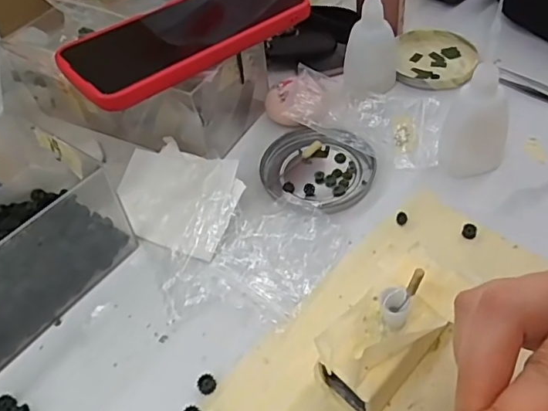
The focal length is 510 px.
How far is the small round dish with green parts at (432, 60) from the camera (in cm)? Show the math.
Edge pixels: (396, 60), (479, 60)
Real span ≈ 7.3 cm
Apparent span = 479 - 396 = 83 px
Depth = focal length · real span / apparent span = 510 · 7.3 / 83 = 44.9 cm
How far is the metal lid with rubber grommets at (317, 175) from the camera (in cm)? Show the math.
Edge pixels: (259, 169), (376, 169)
Real span ≈ 8.3 cm
Apparent span = 376 - 259 = 117 px
Depth = focal length · real span / apparent span = 510 · 8.3 / 117 = 36.2 cm
